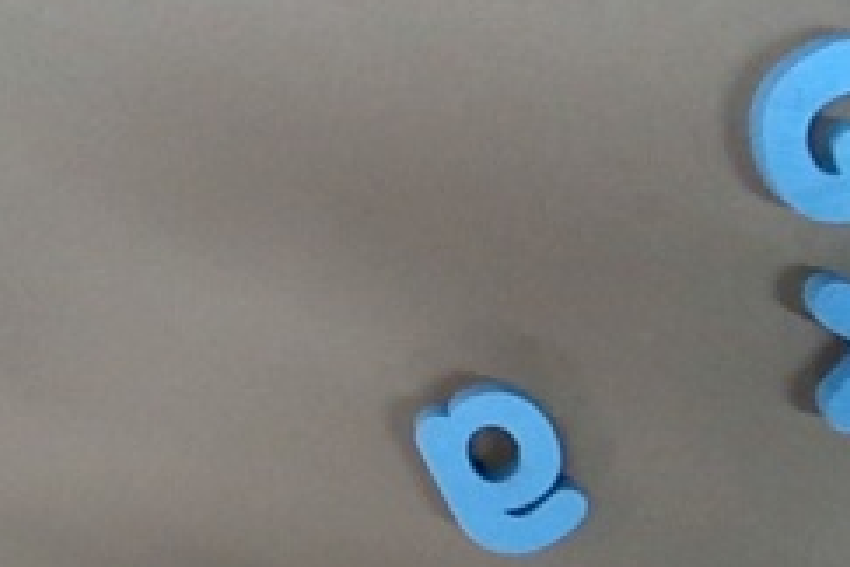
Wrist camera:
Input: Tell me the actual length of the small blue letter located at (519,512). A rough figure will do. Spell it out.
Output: Three centimetres.
